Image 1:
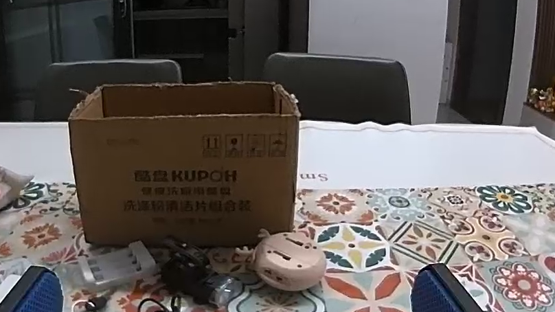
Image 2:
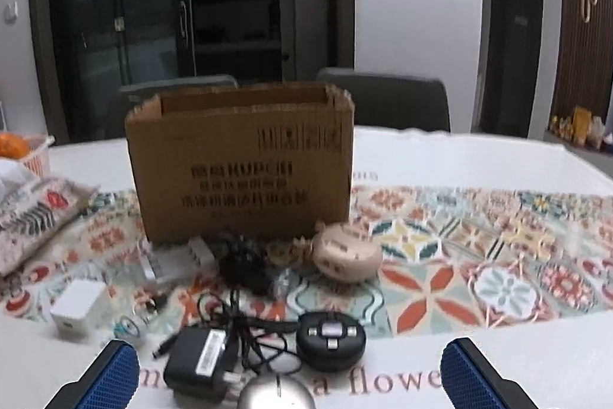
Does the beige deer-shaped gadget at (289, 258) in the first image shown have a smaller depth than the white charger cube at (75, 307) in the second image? no
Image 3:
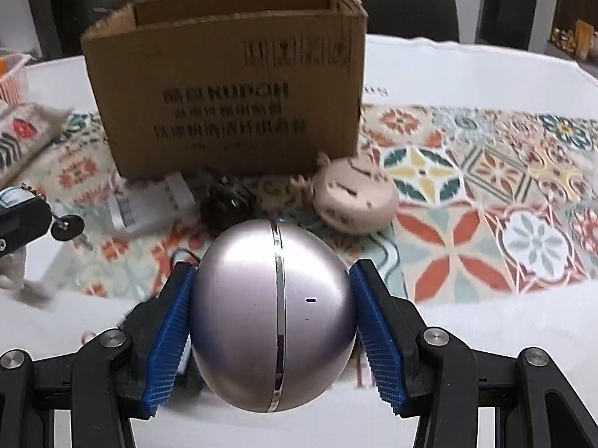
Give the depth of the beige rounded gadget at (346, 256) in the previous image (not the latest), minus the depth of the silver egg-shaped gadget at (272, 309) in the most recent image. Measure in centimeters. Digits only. 24
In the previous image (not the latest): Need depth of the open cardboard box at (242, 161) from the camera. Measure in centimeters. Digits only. 35
